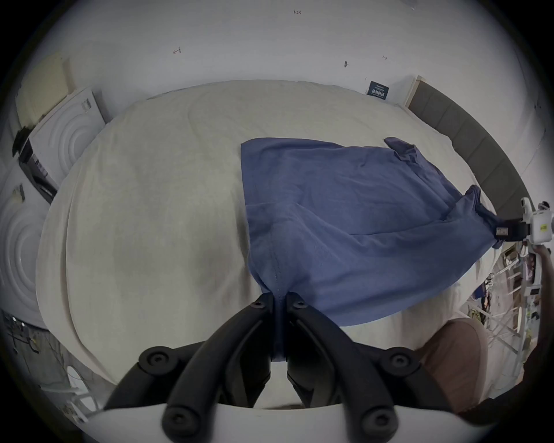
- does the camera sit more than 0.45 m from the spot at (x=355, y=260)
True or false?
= false
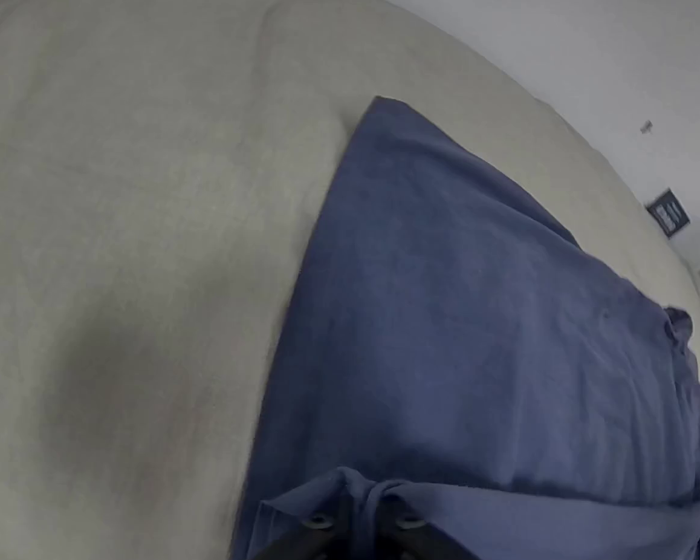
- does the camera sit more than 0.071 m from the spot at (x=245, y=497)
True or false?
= true
